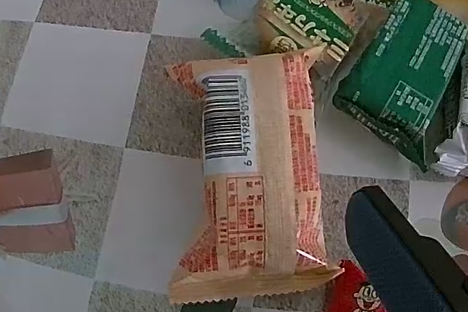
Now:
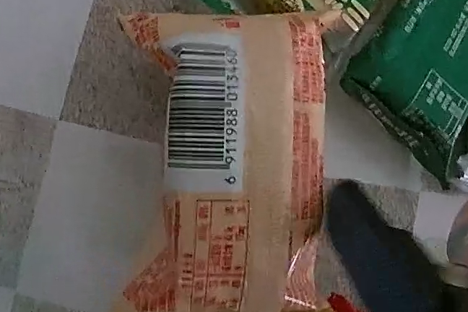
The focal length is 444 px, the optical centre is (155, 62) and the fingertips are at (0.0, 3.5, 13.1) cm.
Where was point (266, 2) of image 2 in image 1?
[270, 49]
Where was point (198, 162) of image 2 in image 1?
[225, 152]
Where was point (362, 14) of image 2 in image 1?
[343, 48]
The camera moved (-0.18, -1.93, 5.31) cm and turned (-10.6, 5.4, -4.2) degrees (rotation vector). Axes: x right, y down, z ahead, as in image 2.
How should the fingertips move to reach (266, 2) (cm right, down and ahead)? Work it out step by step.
Match in image 1: (270, 49)
Lens distortion: small
Without the rotation = (270, 49) rotated by (10.6, -5.4, 4.2) degrees = (232, -26)
Shift in x = 232 − 266 = -34 px
Pixels from centre = 232 − 155 = 77 px
Depth = (focal length × move right − pixels from centre × move ahead) ÷ shift = (444 × (-0.18) − 77 × 5.31) ÷ (-34) = (-79.92 − 408.87) ÷ (-34) = -488.79 ÷ (-34) = 14.4 cm
Right of the camera = (x − centre x) × depth ÷ focal length = (266 − 155) × 14.4 ÷ 444 = 3.6 cm
Down from the camera = (y − centre y) × depth ÷ focal length = (2 − 62) × 14.4 ÷ 444 = -1.9 cm
From the fingertips = (right, down, depth) − fingertips = (3.6, -1.9, 14.4) − (0.0, 3.5, 13.1) = (3.6, -5.4, 1.3) cm
Between the fingers? no
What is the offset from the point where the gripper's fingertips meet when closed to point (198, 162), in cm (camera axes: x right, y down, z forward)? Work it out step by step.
Match in image 1: (225, 152)
Lens distortion: small
Without the rotation = (225, 152) rotated by (10.6, -5.4, 4.2) degrees = (178, 71)
Shift in y = 71 − 162 = -91 px
Pixels from centre = 71 − 62 = 9 px
Depth = (focal length × move down − pixels from centre × move ahead) ÷ shift = (444 × (-1.93) − 9 × 5.31) ÷ (-91) = (-856.92 − 47.79) ÷ (-91) = -904.71 ÷ (-91) = 9.9 cm
Right of the camera = (x − centre x) × depth ÷ focal length = (198 − 155) × 9.9 ÷ 444 = 1.0 cm
Down from the camera = (y − centre y) × depth ÷ focal length = (162 − 62) × 9.9 ÷ 444 = 2.2 cm
From the fingertips = (right, down, depth) − fingertips = (1.0, 2.2, 9.9) − (0.0, 3.5, 13.1) = (1.0, -1.3, -3.2) cm
Between the fingers? no
